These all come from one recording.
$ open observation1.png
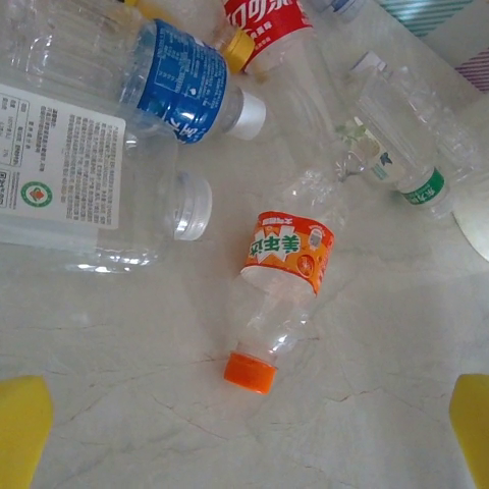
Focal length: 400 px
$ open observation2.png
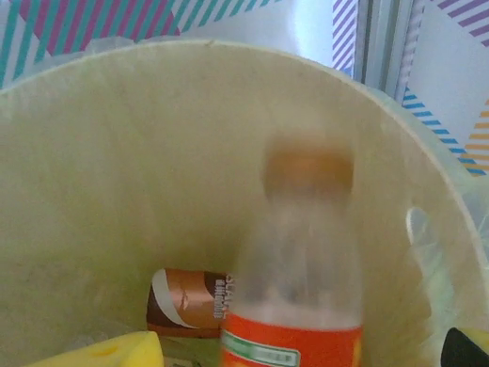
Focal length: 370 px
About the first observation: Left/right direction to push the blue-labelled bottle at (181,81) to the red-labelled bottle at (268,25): right.
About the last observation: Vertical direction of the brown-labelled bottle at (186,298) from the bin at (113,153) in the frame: down
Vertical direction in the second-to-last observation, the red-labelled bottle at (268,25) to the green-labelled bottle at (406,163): down.
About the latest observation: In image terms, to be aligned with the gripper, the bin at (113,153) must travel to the right.
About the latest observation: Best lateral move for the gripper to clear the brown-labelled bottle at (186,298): right.
